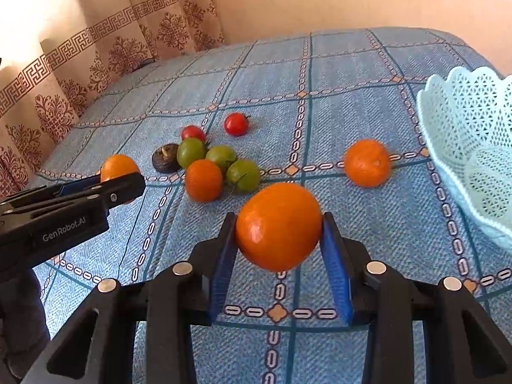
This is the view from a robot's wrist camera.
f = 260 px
Question: Versus the orange @ <278, 225>, is the dark brown fruit @ <164, 159> closer or farther in camera depth?
Answer: farther

Question: which way does the dark brown fruit @ <164, 159> need to move to get to the orange @ <278, 225>? left or right?
Answer: right

Question: The direction from the dark brown fruit @ <164, 159> to the orange @ <278, 225> in the image: down or up?
Answer: down

Question: Does the orange @ <278, 225> measure less than 8 centimeters in width? Yes or no?
Answer: yes

